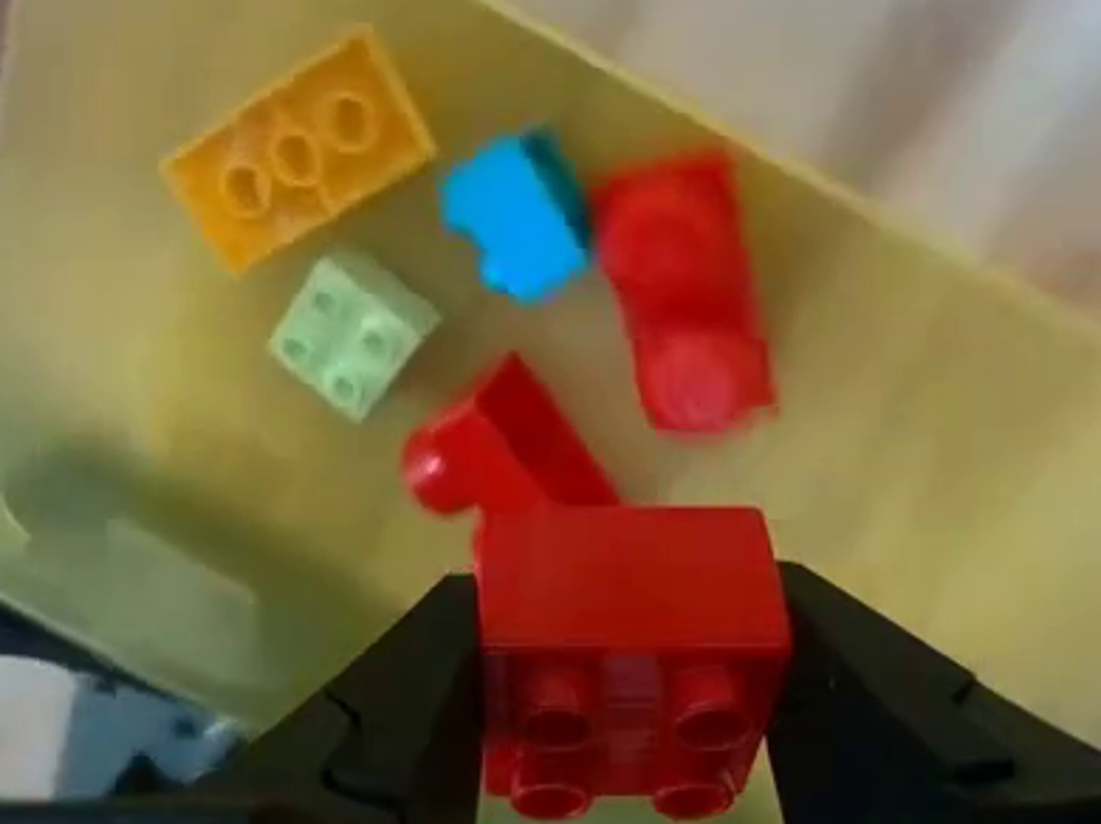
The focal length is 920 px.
Say the depth of the red block located at (x=628, y=594).
(A) 142 mm
(B) 59 mm
(C) 38 mm
(D) 92 mm

(D)

Measure the width of the pale green block located at (x=354, y=328) from the image.
(A) 64 mm
(B) 31 mm

(B)

what's the real distance the yellow tray located at (x=1000, y=469) to the pale green block located at (x=354, y=328)
(A) 168 mm
(B) 106 mm
(C) 67 mm
(D) 265 mm

(A)

Range to the yellow tray?
(A) 231 mm
(B) 1068 mm
(C) 496 mm

(A)

